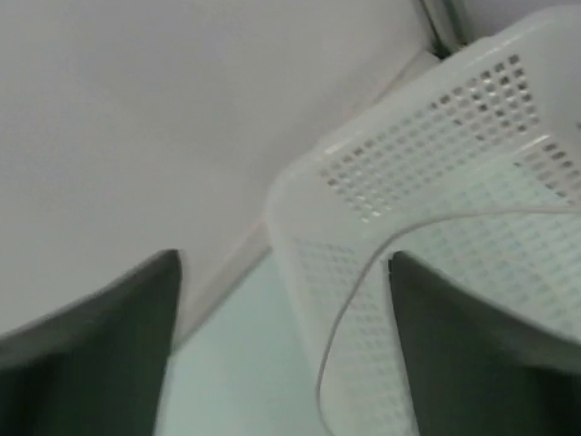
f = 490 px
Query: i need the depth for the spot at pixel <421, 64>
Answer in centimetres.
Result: Approximately 48.0 cm
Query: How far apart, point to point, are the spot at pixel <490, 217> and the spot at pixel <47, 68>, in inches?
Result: Approximately 13.2 in
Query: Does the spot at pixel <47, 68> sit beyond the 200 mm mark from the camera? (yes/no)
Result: Yes
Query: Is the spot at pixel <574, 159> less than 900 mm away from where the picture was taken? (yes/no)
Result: Yes
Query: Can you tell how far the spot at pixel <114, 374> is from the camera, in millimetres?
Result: Approximately 92 mm
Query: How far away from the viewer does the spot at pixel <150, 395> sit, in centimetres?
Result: Approximately 11.5 cm
